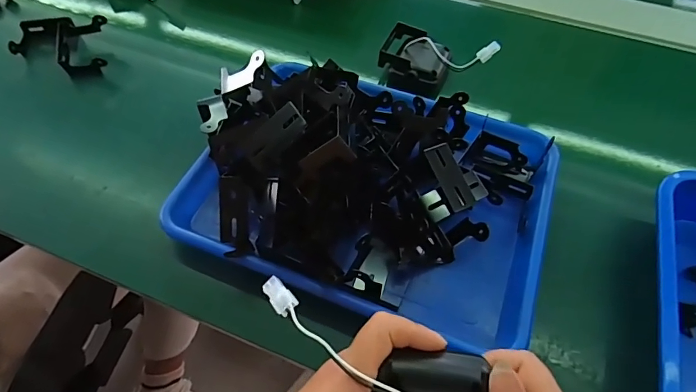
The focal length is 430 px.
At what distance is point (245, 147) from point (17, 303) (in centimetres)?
44.9

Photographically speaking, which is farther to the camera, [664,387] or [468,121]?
[468,121]

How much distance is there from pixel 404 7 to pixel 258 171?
123.8 cm

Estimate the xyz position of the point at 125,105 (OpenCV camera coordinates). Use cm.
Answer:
(-26.8, -11.0, 51.4)

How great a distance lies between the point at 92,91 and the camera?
52.5cm

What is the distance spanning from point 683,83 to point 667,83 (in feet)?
0.140

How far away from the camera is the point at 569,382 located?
343 millimetres

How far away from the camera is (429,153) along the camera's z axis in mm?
366

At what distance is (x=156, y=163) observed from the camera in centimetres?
46.0

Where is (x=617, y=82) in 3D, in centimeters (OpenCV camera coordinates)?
(81.2, -34.2, 127.3)

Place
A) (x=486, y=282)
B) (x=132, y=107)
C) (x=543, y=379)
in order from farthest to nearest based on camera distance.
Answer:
(x=132, y=107) → (x=486, y=282) → (x=543, y=379)

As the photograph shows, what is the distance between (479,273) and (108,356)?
601 mm

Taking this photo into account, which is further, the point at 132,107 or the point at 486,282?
the point at 132,107

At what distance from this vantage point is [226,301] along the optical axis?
38.9cm

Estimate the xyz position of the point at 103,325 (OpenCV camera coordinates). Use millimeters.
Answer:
(-352, 185, 624)

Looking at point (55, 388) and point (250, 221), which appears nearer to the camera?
point (250, 221)

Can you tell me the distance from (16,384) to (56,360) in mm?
43

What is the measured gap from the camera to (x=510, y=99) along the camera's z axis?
5.410ft

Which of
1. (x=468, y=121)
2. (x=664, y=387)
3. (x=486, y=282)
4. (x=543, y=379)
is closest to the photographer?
(x=543, y=379)

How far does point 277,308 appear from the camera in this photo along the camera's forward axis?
0.251 m

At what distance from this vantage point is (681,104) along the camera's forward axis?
44.21 inches

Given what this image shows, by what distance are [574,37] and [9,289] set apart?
157.8 centimetres

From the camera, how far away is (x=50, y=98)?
0.514m
